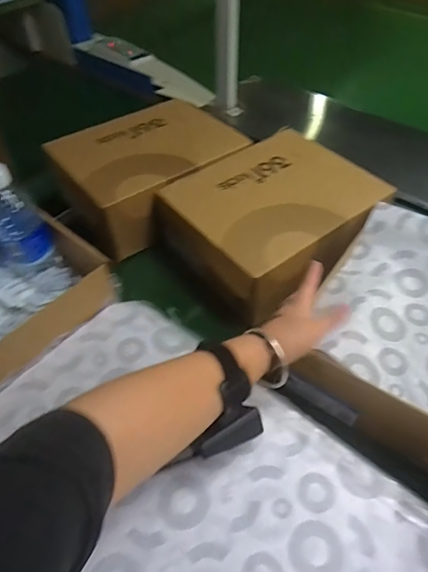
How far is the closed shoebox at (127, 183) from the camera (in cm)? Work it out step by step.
Opposite edges: (103, 250), (228, 124)
True span ≈ 31.3 cm
Span in pixels = sqrt((228 - 103)^2 + (250 - 124)^2) = 177 px
Focal length ≈ 430 px
Distance from the camera = focal length * true span / span in pixels = 430 * 31.3 / 177 = 76.0 cm
